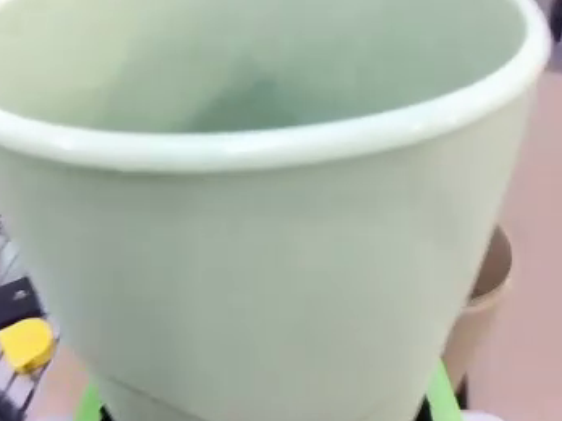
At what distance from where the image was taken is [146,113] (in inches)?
4.56

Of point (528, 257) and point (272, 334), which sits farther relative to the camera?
point (528, 257)

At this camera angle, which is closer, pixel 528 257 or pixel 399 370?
pixel 399 370

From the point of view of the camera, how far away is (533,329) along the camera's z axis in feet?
1.460

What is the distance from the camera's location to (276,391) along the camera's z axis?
0.073 m

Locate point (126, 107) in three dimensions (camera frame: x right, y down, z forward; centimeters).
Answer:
(-3.0, -2.0, 11.2)

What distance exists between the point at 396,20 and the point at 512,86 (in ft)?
0.168

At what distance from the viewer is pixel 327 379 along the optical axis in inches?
2.88

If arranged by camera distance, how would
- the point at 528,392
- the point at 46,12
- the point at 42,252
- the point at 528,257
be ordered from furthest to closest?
the point at 528,257, the point at 528,392, the point at 46,12, the point at 42,252

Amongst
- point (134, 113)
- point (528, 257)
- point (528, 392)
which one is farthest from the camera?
point (528, 257)

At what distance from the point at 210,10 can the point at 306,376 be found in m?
0.074

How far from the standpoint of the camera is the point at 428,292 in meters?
0.070

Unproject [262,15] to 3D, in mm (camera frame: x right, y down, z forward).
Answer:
(-4, -39, 113)

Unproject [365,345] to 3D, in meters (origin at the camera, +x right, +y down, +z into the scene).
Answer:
(0.011, 0.017, 0.071)

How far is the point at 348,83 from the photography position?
115 mm

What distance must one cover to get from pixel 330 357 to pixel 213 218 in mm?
28

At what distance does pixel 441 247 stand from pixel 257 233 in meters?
0.023

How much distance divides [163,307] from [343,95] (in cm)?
7.0

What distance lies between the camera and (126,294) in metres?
0.061

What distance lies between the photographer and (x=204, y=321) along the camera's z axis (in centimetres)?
6.2

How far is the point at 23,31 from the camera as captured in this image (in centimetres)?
8.5

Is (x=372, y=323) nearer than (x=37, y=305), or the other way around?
(x=372, y=323)

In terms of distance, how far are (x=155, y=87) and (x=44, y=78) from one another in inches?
1.04
